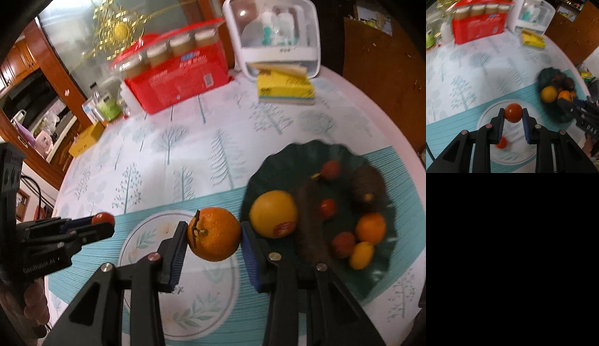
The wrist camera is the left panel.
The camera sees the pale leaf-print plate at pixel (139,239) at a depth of 235 millimeters.
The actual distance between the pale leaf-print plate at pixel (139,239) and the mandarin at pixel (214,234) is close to 191 millimeters.
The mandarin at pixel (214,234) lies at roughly 101 millimeters from the camera.
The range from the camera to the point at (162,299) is 175 millimeters.
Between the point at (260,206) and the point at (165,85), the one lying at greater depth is the point at (165,85).
